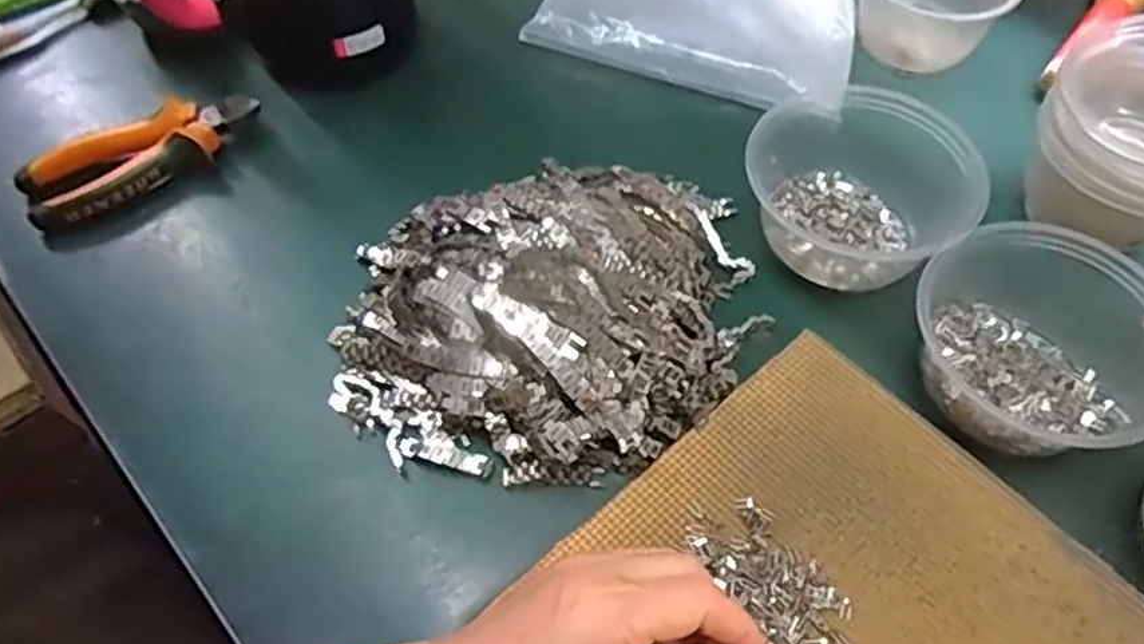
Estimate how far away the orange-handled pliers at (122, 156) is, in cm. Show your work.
Opposite edges: (28, 203), (259, 101)
Physical span parallel to the image plane ≈ 16.3 cm
Apparent span = √((259 − 28)² + (203 − 101)²) = 253 px
Focal length ≈ 790 px
Depth = focal length × physical span ÷ apparent span = 790 × 16.3 ÷ 253 = 50.9 cm
